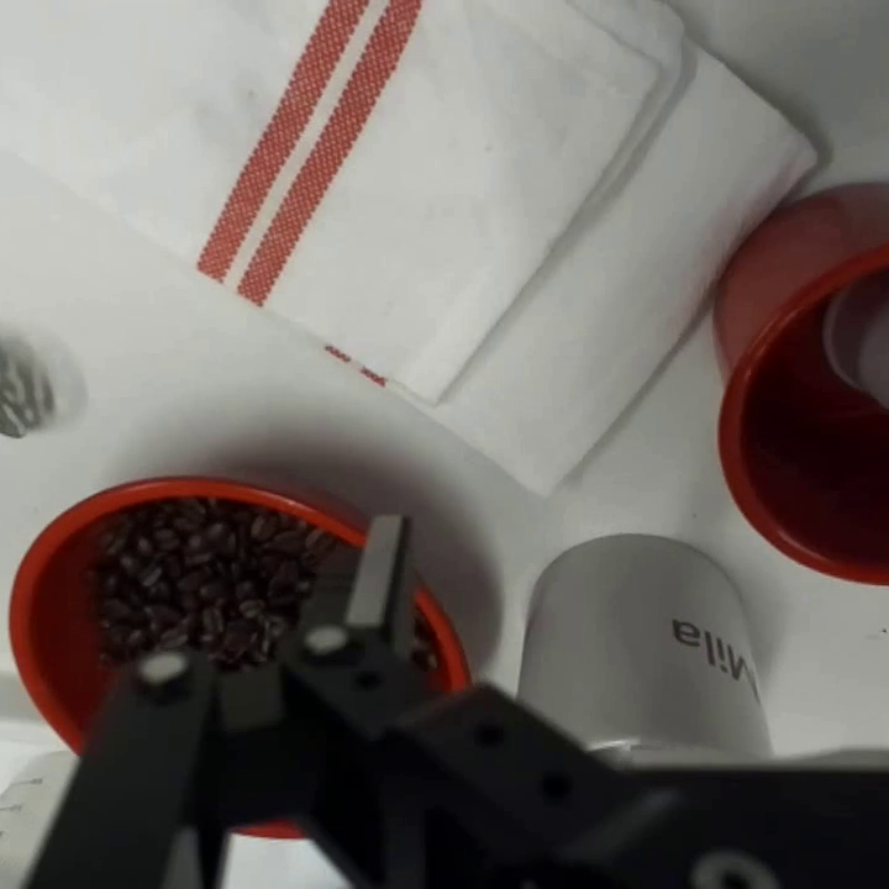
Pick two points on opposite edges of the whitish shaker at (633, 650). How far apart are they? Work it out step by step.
True size: about 7.5 cm
Edges: (525, 650), (751, 650)
Apparent size = 751 - 525 = 226 px
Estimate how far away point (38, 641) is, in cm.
32.4
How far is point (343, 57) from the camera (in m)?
0.257
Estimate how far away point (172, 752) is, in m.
0.095
